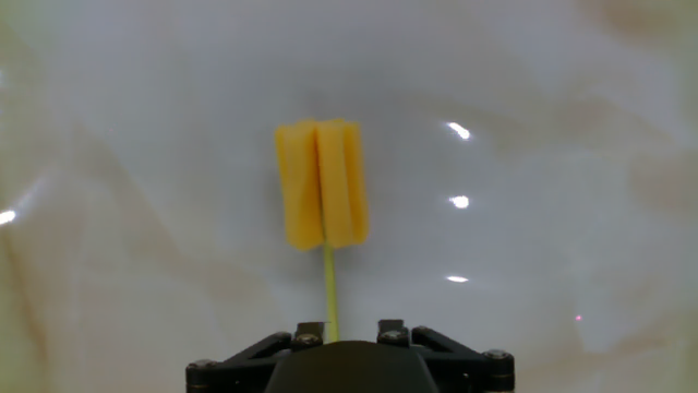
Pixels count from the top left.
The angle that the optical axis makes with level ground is 84 deg.
